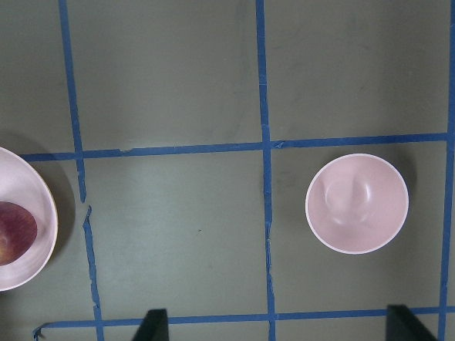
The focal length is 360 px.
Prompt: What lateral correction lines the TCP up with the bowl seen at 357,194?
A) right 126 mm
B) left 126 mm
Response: A

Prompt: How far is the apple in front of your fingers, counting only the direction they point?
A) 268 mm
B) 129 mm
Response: A

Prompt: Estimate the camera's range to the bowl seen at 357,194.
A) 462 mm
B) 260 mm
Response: A

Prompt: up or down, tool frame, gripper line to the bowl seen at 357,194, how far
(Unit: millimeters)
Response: Up 15 mm.

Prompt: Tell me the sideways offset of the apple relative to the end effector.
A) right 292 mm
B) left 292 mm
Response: B

